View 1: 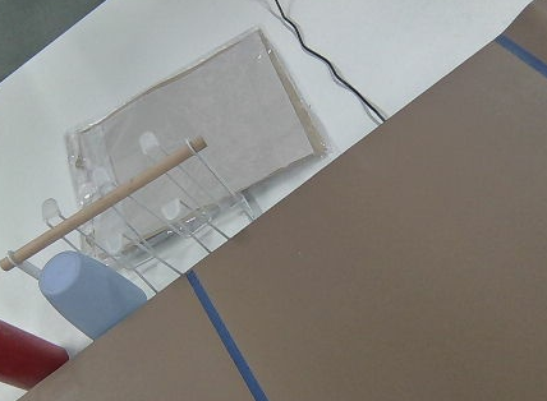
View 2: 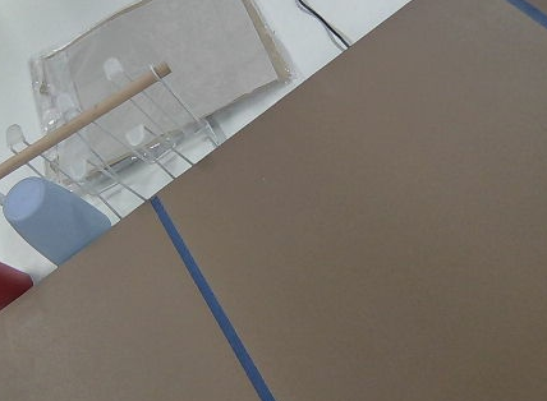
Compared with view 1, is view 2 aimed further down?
Yes
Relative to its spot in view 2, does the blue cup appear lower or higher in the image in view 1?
Lower
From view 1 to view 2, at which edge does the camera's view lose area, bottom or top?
Top
